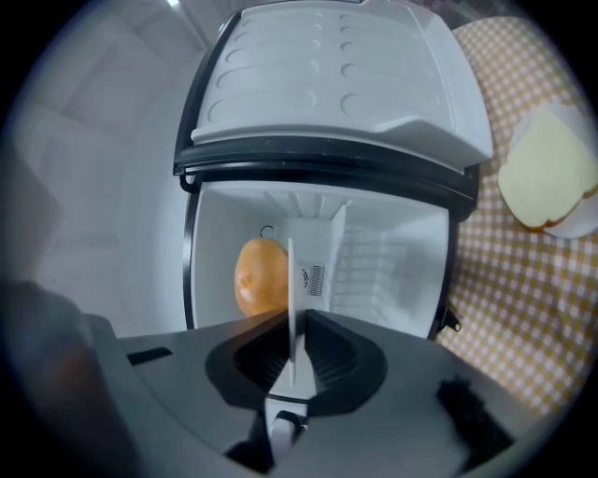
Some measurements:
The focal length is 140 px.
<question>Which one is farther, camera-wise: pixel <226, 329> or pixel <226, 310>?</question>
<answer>Pixel <226, 310></answer>
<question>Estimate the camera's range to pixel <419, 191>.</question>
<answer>15.9 cm</answer>
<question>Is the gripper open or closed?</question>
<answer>The gripper looks closed or nearly closed, with its fingers close together.</answer>
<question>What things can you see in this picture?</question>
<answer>There is an open white container with a dark rim and a lid, a rounded orange item, a checked cloth, and what looks like a slice of bread on a white plate.</answer>
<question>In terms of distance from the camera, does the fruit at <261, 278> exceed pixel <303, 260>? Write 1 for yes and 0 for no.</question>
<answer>0</answer>
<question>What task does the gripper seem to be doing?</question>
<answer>It seems to be putting an orange item into an open white container or taking it out.</answer>
